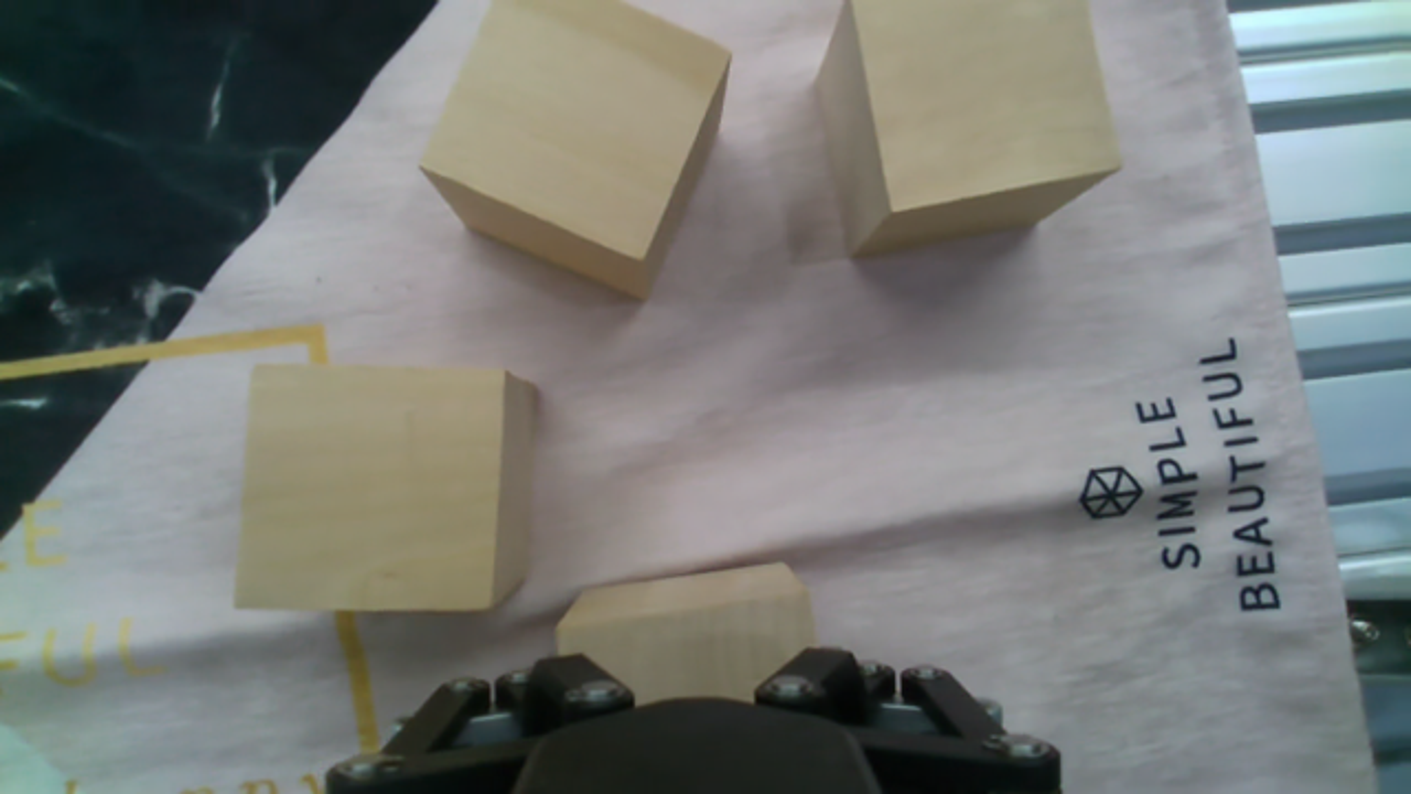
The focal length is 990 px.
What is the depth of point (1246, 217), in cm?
30.7
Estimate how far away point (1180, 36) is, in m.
0.31
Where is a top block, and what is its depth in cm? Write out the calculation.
Location: (962, 98)
Edges: (827, 133), (1100, 82)
Size in the image = √((1100 − 827)² + (133 − 82)²) = 278 px
Physical size ≈ 7.5 cm
Depth = focal length × physical size / size in the image = 990 × 7.5 / 278 = 26.7 cm
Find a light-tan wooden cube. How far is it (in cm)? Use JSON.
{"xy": [688, 636], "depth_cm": 21.4}
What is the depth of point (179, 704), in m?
0.29
